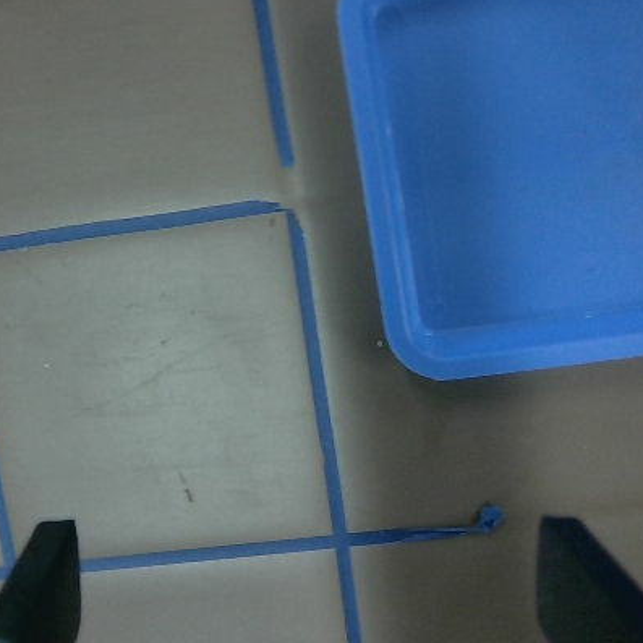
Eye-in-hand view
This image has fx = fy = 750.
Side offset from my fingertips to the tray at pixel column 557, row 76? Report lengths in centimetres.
Right by 17.7 cm
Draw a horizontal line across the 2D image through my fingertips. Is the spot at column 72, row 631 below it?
Yes
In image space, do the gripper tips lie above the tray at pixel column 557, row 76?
No
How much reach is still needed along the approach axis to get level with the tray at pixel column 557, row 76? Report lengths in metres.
0.333 m
